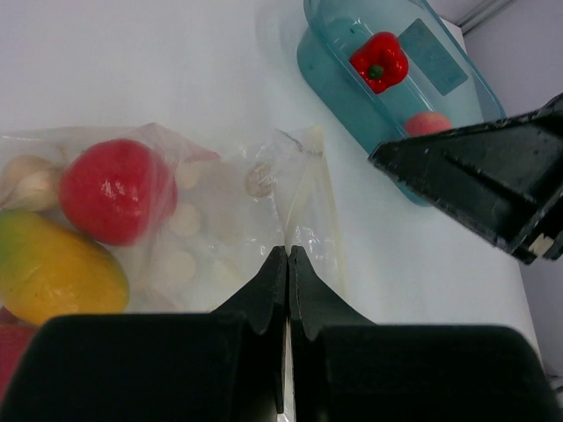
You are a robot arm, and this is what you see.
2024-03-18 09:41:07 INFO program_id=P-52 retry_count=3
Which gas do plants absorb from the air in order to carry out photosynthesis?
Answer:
Plants absorb carbon dioxide from the air for photosynthesis.
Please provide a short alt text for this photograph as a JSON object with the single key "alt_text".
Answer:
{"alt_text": "A black gripper above a white surface, with colourful produce-like items in a clear bag and a blue container"}
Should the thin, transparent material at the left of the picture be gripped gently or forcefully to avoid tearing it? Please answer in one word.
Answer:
Gently
Tell me the distance between the camera and point (356, 221). Use cm. Leave out the unit.
Answer:
44.0
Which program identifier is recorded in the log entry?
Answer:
The recorded program identifier is P-52.
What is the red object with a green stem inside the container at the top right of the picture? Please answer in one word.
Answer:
Pepper
